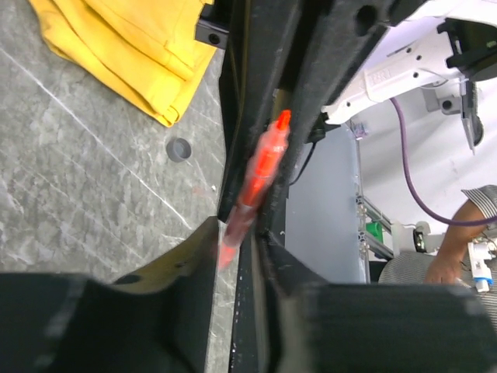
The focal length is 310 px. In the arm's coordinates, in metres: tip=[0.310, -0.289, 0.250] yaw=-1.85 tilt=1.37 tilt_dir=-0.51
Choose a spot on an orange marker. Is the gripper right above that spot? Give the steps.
Orange marker: pixel (273, 144)
Where the gripper would land: (63, 264)
Gap right in the image: about -0.034 m (measured in the arm's xy plane; from this camera angle, the point appears right of the landing spot)
Gap up in the image: about 0.011 m
Image right, in the arm's axes = (cos(yaw), sin(yaw)) = (cos(-1.85), sin(-1.85)) = (-0.276, -0.961)
Image up, in the arm's axes = (-sin(yaw), cos(yaw)) = (0.961, -0.276)
Move = gap right * image right + gap up * image up = -0.034 * (-0.276, -0.961) + 0.011 * (0.961, -0.276) = (0.020, 0.030) m
Goal = tip + move = (0.310, -0.289) + (0.020, 0.030) = (0.330, -0.259) m
Distance to move = sqrt(0.020^2 + 0.030^2) = 0.036 m
Lined up (within 0.02 m)? 0.036 >= 0.02, so no
